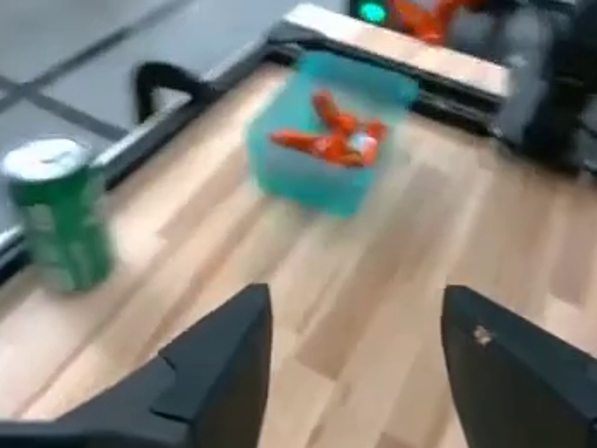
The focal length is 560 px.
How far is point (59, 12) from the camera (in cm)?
258.4
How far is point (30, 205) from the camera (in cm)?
37.7
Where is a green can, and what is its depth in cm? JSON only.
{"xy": [52, 170], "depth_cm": 37.4}
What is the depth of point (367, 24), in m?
0.83
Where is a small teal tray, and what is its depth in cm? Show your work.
Pixel: (374, 93)
Edges: (269, 105), (390, 157)
Apparent size = √((390 − 269)² + (157 − 105)²) = 132 px
Physical size ≈ 14.4 cm
Distance from the camera = focal length × physical size ÷ apparent size = 560 × 14.4 ÷ 132 = 61.1 cm
